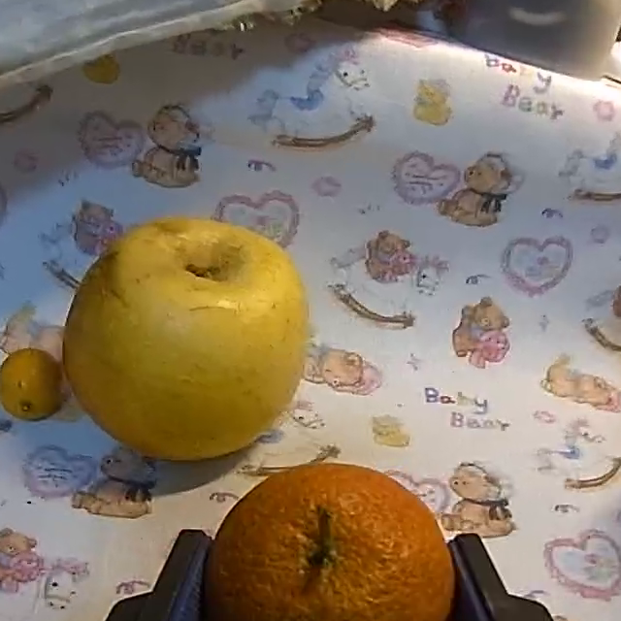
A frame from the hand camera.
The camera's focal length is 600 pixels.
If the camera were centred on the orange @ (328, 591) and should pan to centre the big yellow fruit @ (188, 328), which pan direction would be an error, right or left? right
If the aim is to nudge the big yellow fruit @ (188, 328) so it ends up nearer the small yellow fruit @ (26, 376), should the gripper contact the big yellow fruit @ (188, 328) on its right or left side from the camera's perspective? right
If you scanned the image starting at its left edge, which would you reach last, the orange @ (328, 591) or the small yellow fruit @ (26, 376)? the orange
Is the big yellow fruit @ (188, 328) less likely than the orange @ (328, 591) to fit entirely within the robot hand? yes
